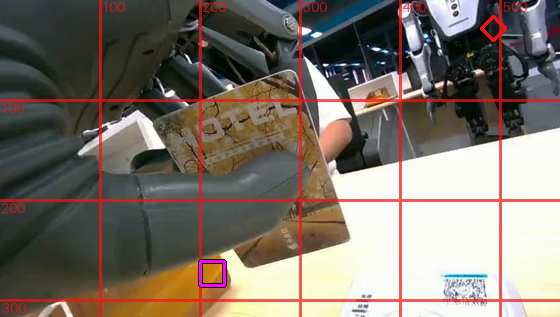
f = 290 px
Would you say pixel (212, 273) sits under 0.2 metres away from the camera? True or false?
false
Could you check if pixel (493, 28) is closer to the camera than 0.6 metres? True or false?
false
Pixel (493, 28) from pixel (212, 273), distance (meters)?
1.99 metres
